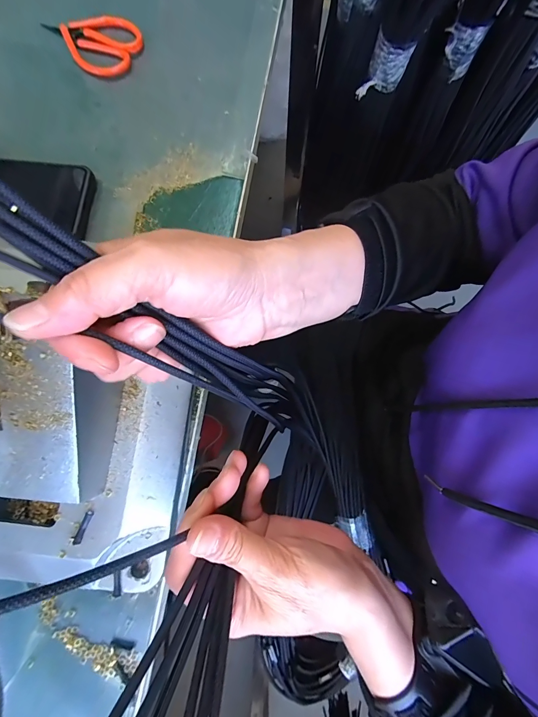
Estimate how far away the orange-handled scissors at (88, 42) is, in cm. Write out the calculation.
Edges: (42, 24), (143, 49)
Real span across the line of sight ≈ 11.2 cm
Apparent span = √((143 - 42)² + (49 - 24)²) = 104 px
Focal length ≈ 330 px
Distance from the camera = focal length × real span / apparent span = 330 × 11.2 / 104 = 35.5 cm
